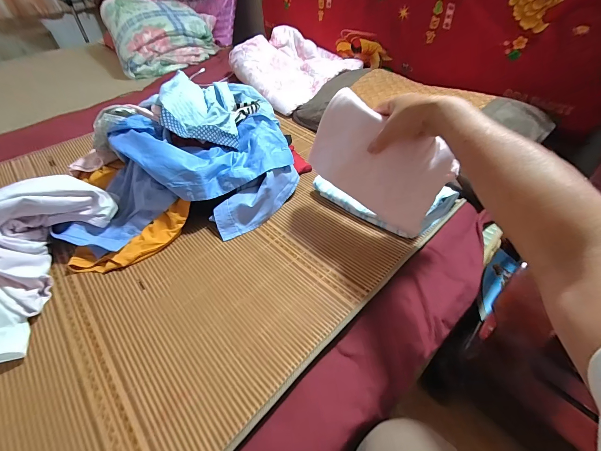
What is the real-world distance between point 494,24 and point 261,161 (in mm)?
676

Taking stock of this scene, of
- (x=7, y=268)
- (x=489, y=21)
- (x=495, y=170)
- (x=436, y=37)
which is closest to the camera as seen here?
(x=495, y=170)

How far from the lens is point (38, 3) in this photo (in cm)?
171.9

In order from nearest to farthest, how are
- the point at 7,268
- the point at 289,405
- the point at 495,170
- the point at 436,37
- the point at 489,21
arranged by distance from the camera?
the point at 495,170 → the point at 289,405 → the point at 7,268 → the point at 489,21 → the point at 436,37

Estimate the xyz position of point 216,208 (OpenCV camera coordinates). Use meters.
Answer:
(-0.180, -0.036, 0.592)

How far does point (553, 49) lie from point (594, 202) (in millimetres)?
693

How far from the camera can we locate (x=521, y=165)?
0.253m

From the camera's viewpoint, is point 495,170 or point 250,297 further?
point 250,297

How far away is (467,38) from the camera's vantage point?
0.743 metres

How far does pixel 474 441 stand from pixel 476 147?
0.732 m

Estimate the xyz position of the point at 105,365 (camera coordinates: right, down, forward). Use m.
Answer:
(-0.284, 0.204, 0.403)

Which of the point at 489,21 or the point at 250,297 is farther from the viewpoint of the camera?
the point at 489,21

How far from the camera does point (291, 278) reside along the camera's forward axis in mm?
502

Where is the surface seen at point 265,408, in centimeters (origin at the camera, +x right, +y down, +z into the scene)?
(-4.4, 23.3, 35.3)

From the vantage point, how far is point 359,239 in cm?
55.8

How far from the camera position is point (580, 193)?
0.214 m

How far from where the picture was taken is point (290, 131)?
2.910 ft

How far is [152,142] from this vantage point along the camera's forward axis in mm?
545

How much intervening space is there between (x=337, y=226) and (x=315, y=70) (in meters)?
0.663

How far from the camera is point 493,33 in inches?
27.45

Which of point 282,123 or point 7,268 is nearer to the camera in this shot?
point 7,268

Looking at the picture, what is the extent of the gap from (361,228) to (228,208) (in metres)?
0.282

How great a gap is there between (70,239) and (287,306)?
43.3 cm
